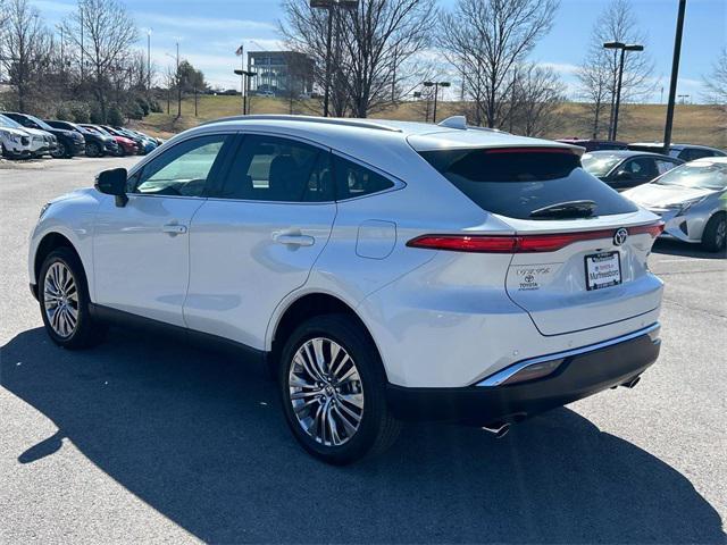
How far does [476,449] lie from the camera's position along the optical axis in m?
4.18

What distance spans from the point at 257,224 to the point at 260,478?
138 cm

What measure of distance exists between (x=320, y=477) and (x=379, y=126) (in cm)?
192

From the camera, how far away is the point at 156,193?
497cm

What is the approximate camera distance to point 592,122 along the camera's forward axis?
3972cm

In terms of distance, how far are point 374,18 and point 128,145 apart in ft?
65.7

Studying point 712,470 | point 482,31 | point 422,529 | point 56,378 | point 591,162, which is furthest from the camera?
point 482,31

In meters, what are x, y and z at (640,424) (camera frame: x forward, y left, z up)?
(4.59, -1.71, -0.94)

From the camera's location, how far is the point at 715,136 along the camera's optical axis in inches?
2267

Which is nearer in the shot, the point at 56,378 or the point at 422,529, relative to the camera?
the point at 422,529

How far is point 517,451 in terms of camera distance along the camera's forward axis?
4.17 metres

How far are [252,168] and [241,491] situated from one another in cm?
189

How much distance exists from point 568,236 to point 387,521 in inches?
61.0

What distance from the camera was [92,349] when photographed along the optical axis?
5680mm

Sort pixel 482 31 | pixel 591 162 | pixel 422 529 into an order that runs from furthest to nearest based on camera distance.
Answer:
1. pixel 482 31
2. pixel 591 162
3. pixel 422 529

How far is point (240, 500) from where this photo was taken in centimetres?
350

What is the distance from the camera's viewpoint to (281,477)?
374 cm

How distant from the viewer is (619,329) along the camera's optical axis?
377 cm

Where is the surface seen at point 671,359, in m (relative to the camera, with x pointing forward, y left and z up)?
(5.94, -2.47, -0.70)

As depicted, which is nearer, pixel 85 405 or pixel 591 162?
pixel 85 405

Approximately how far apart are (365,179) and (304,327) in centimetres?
84

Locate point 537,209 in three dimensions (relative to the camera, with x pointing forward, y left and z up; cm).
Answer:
(352, -83, 30)

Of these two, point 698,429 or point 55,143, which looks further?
point 55,143
